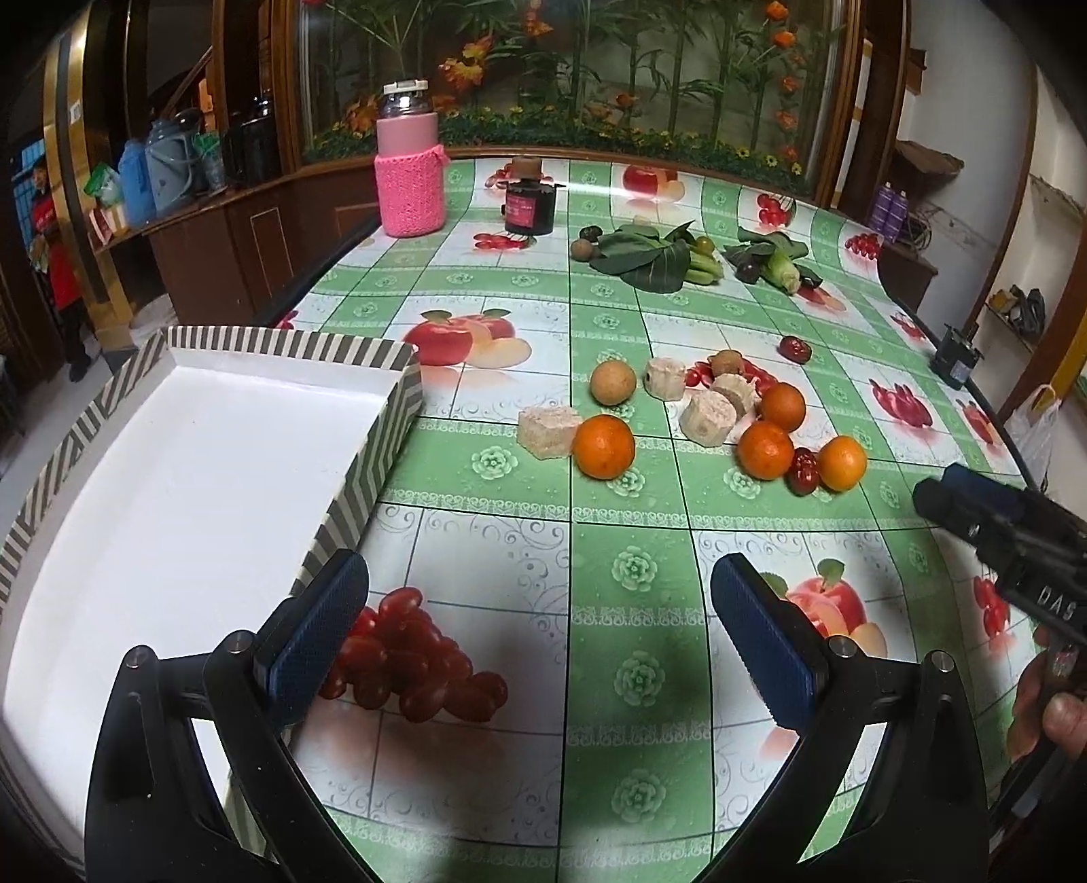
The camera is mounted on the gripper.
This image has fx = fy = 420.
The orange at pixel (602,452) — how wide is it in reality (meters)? 0.030
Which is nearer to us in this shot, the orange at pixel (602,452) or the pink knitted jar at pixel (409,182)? orange
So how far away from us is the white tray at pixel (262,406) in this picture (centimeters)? 21.4
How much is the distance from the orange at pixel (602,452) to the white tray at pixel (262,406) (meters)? 0.200
